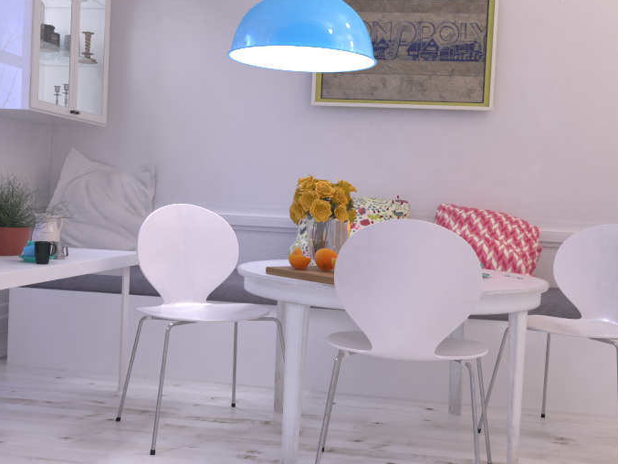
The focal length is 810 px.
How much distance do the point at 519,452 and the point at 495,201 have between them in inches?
66.7

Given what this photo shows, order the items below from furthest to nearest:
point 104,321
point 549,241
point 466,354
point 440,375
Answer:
point 549,241 → point 104,321 → point 440,375 → point 466,354

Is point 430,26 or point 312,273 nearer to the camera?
point 312,273

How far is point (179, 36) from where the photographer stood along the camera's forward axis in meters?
4.59

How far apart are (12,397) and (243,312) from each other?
1098 mm

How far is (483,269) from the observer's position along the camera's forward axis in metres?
3.32

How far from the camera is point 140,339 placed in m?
3.90

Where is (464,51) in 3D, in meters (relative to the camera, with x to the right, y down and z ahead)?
(0.82, -0.95, 4.25)

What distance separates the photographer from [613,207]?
4193 mm

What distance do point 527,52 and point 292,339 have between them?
241cm

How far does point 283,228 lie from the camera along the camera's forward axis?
4506 mm

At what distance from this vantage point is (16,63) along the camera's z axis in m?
3.76

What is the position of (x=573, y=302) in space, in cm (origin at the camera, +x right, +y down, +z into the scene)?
(109, 29, 331)

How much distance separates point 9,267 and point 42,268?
4.0 inches

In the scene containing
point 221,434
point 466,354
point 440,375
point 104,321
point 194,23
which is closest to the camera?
point 466,354

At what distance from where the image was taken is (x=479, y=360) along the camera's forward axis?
2688mm

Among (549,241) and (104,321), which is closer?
(104,321)

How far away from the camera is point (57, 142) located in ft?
15.6

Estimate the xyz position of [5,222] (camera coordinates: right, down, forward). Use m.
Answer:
(-1.14, -0.04, 3.07)

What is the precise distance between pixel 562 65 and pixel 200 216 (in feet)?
7.07

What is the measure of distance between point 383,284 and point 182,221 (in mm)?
1189

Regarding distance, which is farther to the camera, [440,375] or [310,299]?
[440,375]

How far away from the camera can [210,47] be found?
457 cm
